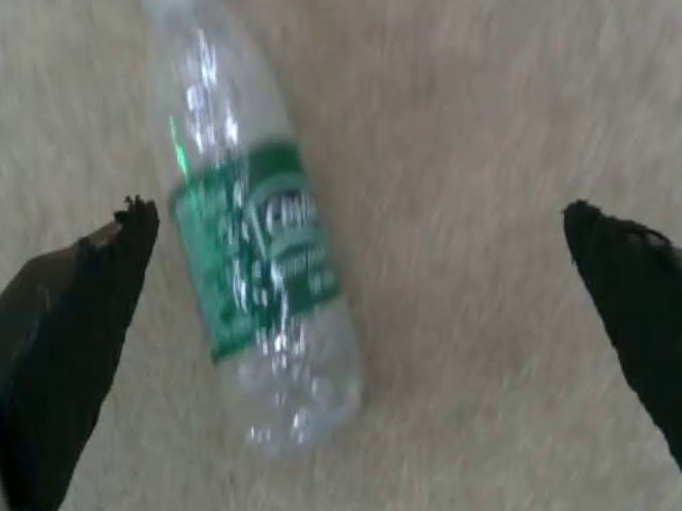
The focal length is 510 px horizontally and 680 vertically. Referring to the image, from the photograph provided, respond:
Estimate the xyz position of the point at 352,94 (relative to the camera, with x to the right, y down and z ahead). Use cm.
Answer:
(0.6, -6.0, 24.6)

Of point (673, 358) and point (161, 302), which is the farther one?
point (161, 302)

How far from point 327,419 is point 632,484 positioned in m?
0.155

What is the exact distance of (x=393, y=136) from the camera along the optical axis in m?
0.247

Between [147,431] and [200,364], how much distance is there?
36mm

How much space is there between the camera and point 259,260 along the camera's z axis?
20.1cm

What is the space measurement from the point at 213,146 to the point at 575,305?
181 mm

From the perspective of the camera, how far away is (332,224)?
9.74 inches

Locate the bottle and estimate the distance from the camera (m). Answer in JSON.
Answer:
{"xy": [249, 200], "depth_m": 0.202}

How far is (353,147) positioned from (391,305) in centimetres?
6.1

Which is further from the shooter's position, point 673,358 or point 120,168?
point 120,168

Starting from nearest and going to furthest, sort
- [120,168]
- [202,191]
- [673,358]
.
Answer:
[673,358] < [202,191] < [120,168]

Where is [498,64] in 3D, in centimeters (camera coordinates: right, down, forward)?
(7.8, -7.1, 24.7)

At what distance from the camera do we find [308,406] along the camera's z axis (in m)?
0.212

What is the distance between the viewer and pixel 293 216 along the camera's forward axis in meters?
0.207

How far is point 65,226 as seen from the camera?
245 mm

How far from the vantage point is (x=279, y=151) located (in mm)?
211

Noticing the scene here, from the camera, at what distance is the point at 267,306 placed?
0.202m
